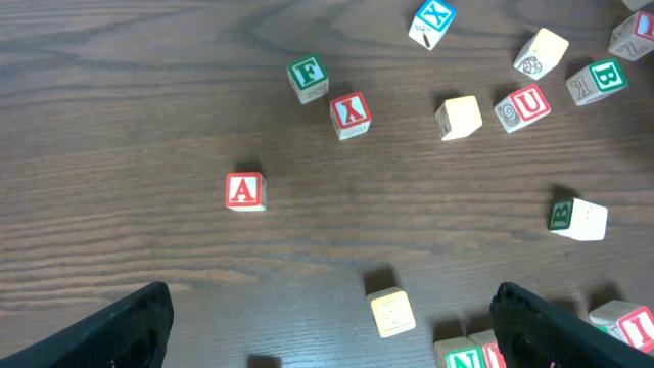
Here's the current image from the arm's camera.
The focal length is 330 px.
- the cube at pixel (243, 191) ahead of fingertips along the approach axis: 18 centimeters
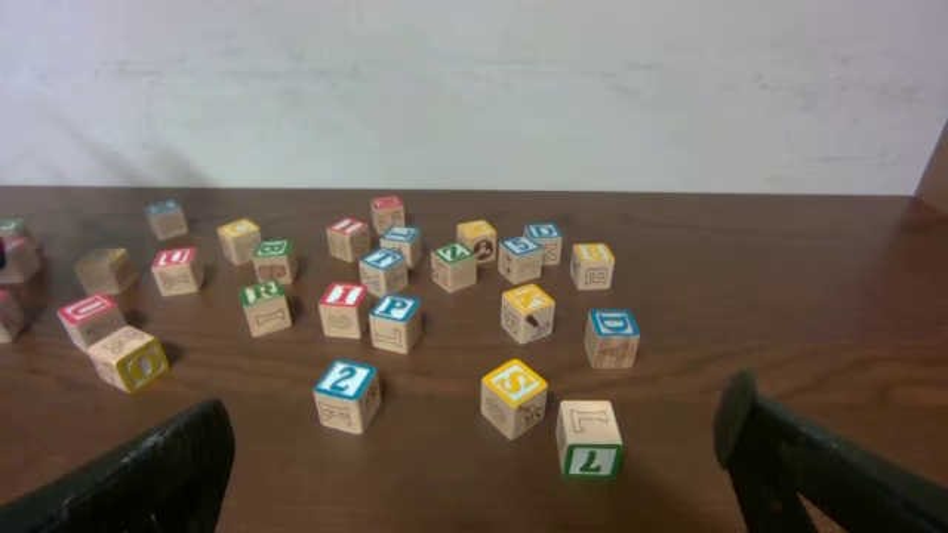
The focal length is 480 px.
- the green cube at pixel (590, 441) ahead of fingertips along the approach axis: 12 centimeters
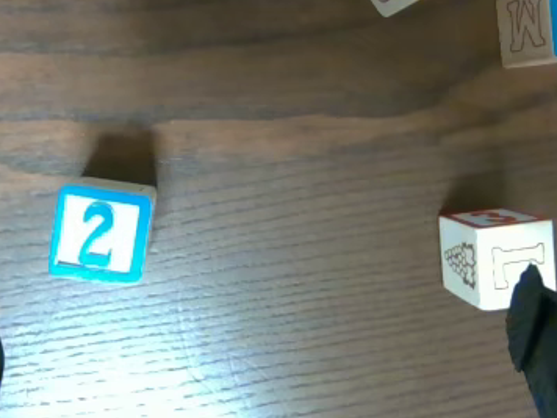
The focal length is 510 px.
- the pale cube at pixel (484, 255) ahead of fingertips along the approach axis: 8 centimeters
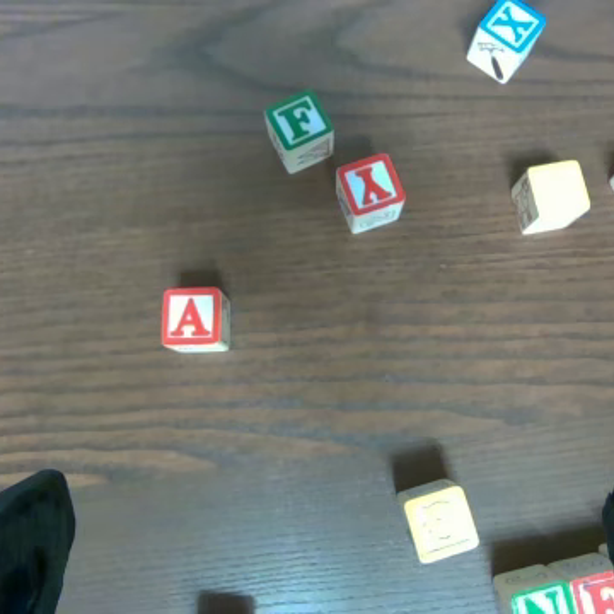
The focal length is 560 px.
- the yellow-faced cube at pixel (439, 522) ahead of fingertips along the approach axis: 13 centimeters
